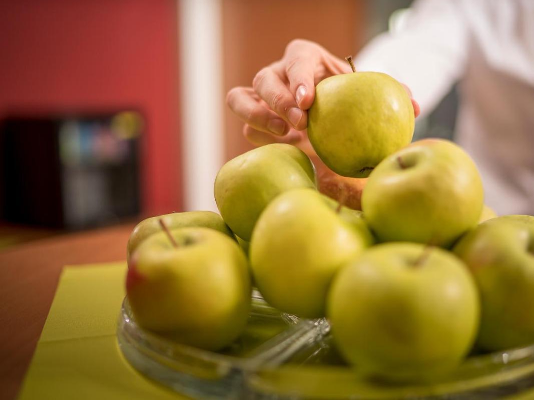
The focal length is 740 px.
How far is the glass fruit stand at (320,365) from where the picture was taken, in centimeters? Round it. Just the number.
41
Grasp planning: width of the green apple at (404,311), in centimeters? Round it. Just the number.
8
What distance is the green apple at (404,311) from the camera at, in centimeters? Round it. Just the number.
36
